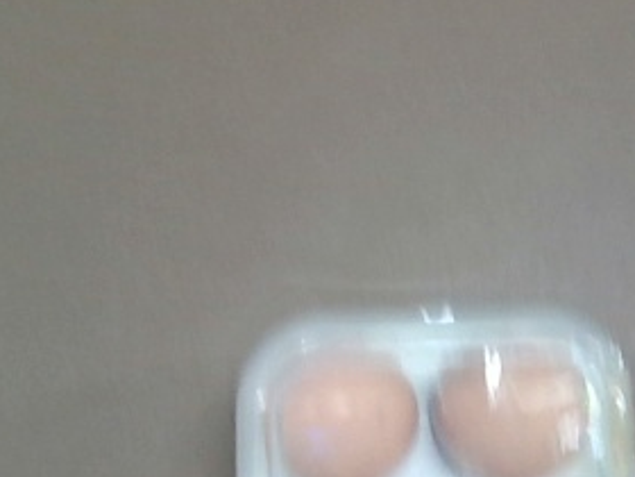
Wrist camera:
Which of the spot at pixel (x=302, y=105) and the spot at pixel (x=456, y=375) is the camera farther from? The spot at pixel (x=302, y=105)
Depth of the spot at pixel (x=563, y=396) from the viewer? Around 239 millimeters
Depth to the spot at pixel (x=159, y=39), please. Around 301 millimeters
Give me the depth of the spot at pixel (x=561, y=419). Around 237 millimeters
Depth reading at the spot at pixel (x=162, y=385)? Around 271 millimeters
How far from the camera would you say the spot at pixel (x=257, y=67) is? Around 298 millimeters
